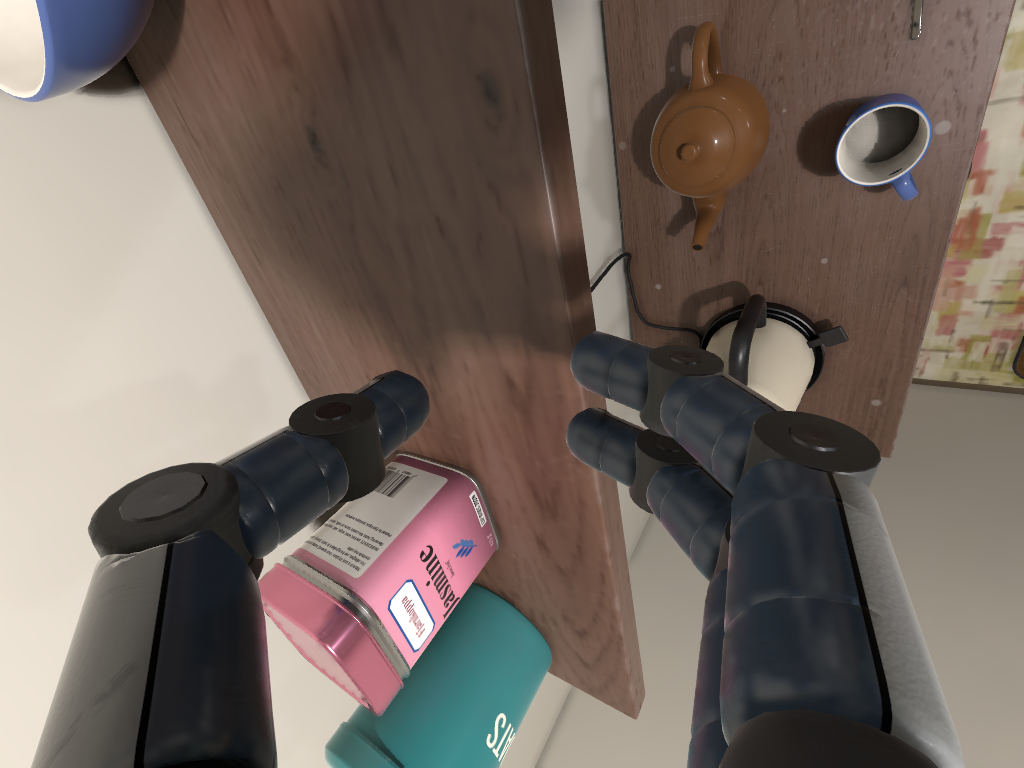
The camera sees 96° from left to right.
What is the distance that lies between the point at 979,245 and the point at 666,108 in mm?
1134

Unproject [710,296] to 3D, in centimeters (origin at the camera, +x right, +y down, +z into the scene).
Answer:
(32.9, -14.5, 76.4)

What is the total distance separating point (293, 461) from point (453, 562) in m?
0.204

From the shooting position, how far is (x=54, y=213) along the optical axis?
230 millimetres

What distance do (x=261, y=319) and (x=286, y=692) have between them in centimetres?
30.0

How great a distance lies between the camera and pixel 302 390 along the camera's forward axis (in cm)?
35.1

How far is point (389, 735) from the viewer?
292 mm

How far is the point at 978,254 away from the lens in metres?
1.158

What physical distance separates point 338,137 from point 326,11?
42 mm

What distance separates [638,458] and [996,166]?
1529 mm

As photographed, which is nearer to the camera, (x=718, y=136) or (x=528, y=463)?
(x=528, y=463)

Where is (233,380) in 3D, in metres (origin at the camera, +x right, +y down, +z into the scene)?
(-0.187, -0.002, 0.309)

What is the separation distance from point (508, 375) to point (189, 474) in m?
0.149

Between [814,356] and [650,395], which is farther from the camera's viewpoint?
[814,356]

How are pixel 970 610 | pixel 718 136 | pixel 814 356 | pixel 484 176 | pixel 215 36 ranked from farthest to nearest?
pixel 970 610 → pixel 814 356 → pixel 718 136 → pixel 215 36 → pixel 484 176

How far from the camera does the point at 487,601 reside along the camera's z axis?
35.7 centimetres

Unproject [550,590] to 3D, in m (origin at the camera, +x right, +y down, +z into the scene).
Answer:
(0.026, 0.140, 0.313)

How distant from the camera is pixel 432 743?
11.43 inches

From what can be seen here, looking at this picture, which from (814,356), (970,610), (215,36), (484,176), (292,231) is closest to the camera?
(484,176)

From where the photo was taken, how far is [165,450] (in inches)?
11.11

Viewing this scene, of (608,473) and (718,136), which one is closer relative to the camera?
(608,473)

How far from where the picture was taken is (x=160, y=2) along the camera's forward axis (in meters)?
0.206

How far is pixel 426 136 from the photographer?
0.558 feet
